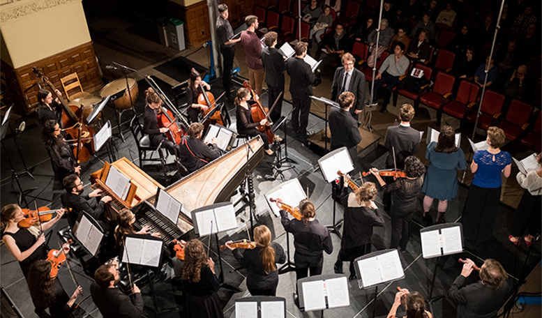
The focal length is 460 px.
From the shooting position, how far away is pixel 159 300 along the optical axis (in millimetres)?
5113

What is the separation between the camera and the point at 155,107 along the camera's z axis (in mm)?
6203

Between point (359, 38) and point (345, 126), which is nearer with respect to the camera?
point (345, 126)

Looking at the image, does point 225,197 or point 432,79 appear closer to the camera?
point 225,197

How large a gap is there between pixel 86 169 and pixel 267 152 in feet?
9.11

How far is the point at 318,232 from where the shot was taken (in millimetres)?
4324

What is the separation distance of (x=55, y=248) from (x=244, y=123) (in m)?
2.89

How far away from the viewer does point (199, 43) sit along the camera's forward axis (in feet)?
34.1

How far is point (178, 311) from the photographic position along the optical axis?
16.4 feet

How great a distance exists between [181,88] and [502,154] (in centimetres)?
484

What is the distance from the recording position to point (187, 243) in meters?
3.94

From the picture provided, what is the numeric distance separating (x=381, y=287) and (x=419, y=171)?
1410 millimetres

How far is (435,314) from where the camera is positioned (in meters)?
4.83

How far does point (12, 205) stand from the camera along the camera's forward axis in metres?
4.54

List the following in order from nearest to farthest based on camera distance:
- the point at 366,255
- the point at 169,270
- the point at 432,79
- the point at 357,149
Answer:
the point at 366,255 < the point at 169,270 < the point at 357,149 < the point at 432,79

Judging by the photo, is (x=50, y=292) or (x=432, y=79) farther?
(x=432, y=79)

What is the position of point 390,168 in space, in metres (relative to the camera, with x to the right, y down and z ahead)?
(1.48, 0.12, 5.68)

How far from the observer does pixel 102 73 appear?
9.24m

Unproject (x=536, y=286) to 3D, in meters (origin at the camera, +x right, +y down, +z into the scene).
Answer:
(2.96, 1.42, 5.12)

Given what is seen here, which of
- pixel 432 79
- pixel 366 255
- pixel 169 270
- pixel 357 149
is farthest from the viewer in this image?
pixel 432 79

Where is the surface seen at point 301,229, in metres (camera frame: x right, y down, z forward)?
(0.29, 0.67, 4.36)

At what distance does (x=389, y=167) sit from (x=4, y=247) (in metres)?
4.91

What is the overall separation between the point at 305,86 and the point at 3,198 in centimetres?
460
